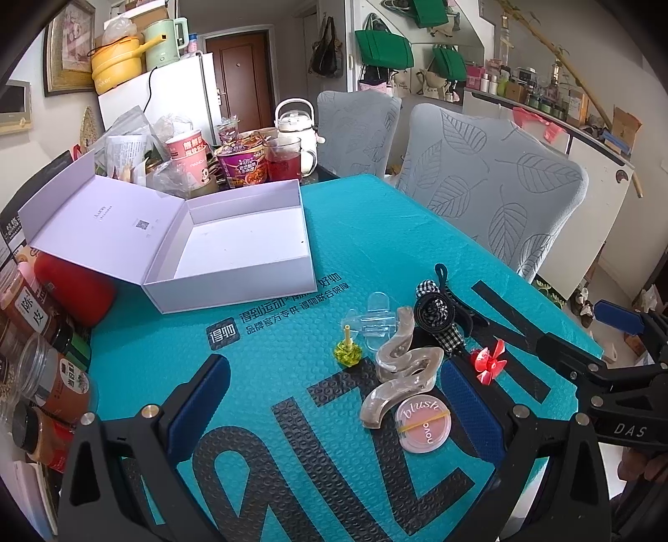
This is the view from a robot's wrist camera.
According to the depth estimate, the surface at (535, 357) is 8.9 inches from the camera.
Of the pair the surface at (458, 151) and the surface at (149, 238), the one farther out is the surface at (458, 151).
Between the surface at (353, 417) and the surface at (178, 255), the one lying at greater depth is the surface at (178, 255).
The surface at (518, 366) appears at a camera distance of 8.8 inches.
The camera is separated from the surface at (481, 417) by 2.7 inches.
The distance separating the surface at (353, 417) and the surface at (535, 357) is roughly 8.9 inches.
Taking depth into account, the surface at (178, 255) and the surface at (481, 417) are 17.1 inches apart.
